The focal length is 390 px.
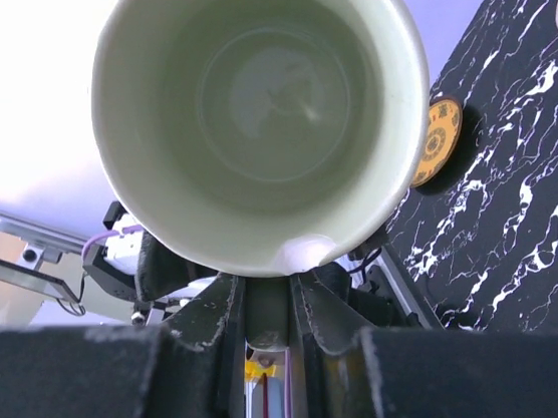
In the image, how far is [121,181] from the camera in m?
0.102

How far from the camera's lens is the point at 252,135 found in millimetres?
142

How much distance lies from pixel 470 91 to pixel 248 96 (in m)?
0.538

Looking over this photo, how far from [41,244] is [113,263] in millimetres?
447

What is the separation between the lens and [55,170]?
0.746m

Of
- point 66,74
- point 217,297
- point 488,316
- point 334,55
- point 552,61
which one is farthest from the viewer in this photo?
point 66,74

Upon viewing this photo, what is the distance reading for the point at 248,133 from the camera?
14.2 centimetres

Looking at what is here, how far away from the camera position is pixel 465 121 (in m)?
0.561

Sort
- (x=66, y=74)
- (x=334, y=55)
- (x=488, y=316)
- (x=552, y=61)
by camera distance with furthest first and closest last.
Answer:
1. (x=66, y=74)
2. (x=552, y=61)
3. (x=488, y=316)
4. (x=334, y=55)

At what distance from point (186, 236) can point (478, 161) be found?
19.32 inches

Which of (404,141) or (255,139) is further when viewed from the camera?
(255,139)

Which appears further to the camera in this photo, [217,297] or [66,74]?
[66,74]

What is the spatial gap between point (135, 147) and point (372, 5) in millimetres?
73

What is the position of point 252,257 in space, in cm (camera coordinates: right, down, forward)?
(-0.7, 1.3, 11.0)

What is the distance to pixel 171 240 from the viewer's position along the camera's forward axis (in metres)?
0.104

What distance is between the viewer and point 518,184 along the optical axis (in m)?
0.432

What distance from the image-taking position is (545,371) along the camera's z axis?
32 millimetres

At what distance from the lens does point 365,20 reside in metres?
0.101

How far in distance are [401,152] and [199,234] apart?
0.195ft

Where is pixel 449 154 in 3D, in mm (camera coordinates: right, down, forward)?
(237, -76, 550)

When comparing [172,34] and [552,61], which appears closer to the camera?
[172,34]

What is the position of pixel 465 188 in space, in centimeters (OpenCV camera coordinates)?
(24.2, -2.6, 51.3)

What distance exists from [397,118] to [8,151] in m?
0.826
